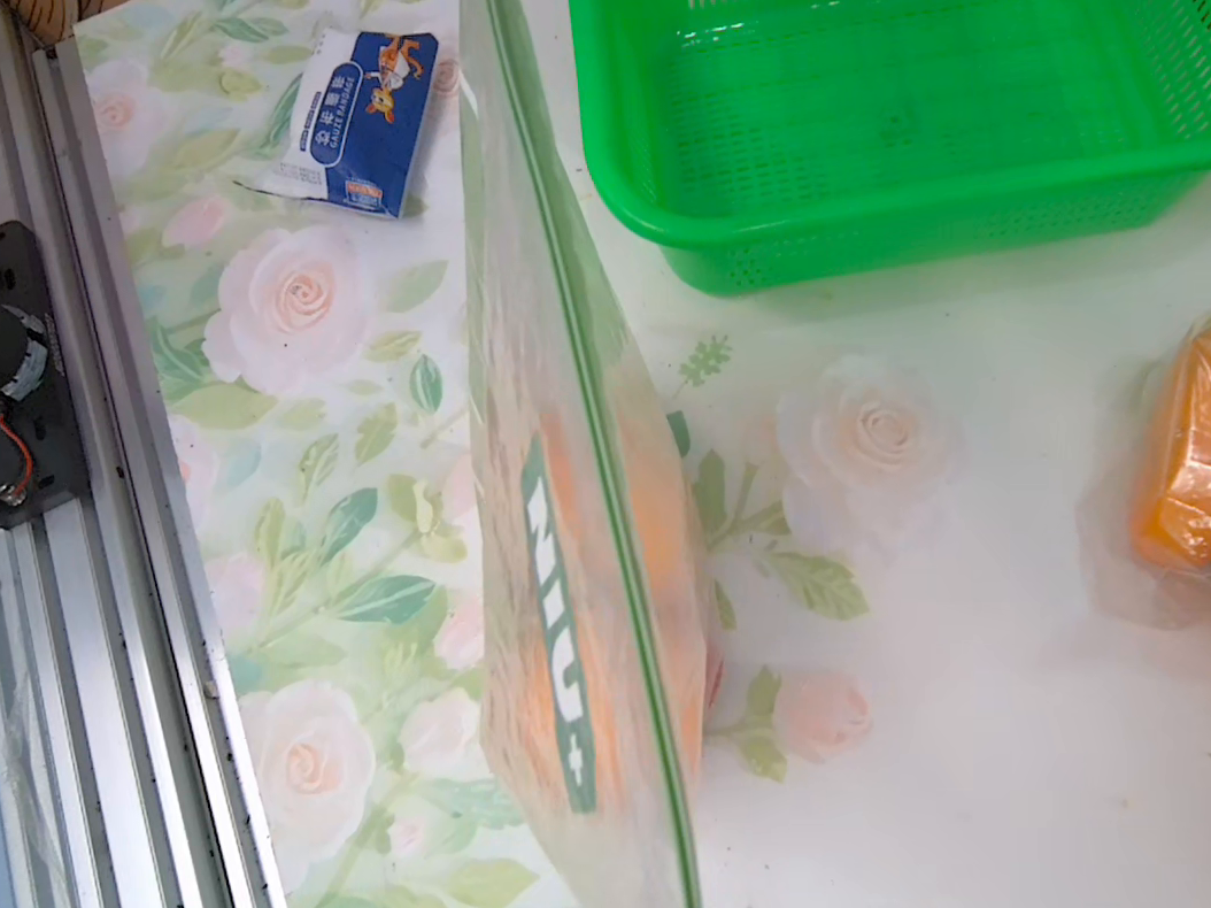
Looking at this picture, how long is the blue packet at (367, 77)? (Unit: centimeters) 10.5
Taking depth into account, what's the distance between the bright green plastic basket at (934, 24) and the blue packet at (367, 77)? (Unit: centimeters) 36.5
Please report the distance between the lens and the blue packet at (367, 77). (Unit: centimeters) 47.8
